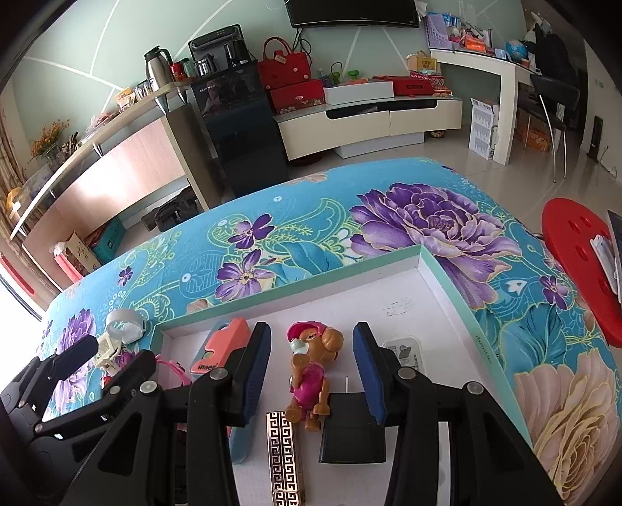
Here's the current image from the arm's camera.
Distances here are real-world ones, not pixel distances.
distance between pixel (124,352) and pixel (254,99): 1113 mm
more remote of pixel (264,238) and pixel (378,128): Pixel (378,128)
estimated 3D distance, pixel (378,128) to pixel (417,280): 1300 mm
